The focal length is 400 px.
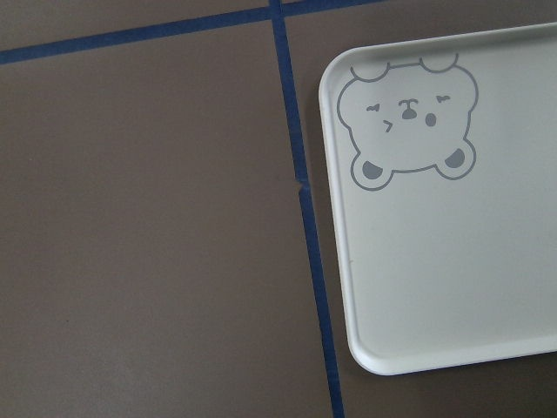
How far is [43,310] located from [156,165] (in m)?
0.155

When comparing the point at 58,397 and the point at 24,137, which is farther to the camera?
the point at 58,397

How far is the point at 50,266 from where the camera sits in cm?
33.4

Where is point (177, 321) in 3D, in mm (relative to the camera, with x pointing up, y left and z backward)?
(-93, 86, -342)

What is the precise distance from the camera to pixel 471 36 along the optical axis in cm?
31.1

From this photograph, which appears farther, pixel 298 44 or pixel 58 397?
pixel 58 397

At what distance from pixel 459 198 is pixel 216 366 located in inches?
9.75

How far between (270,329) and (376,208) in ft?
0.444

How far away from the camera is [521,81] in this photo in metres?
0.320

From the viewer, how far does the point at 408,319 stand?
1.127 ft

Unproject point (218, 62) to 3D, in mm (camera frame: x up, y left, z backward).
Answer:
(116, 48, -316)

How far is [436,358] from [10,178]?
15.07 inches

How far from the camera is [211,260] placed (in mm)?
336

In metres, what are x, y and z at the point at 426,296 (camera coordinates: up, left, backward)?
(-0.072, -0.125, -0.341)

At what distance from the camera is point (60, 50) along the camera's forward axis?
313 mm

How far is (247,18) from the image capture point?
12.31 inches

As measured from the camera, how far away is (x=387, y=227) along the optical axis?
13.13 inches

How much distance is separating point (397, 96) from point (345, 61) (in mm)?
49

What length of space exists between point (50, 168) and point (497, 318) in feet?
1.285

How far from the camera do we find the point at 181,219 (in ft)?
1.087

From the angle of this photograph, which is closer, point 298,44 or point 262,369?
point 298,44
